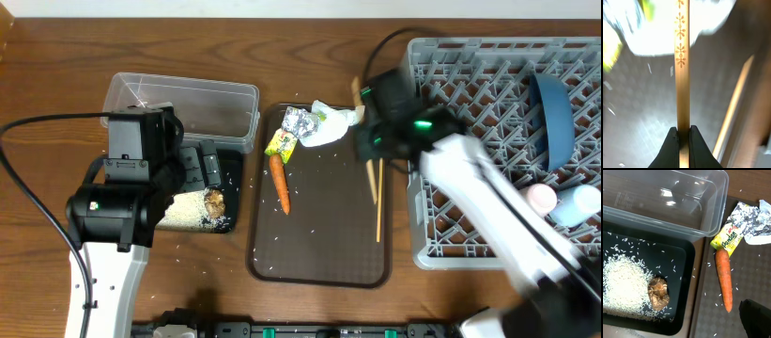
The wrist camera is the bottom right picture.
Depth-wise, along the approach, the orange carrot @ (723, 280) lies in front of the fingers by 19 centimeters.
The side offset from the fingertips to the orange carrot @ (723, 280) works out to 12 centimeters right.
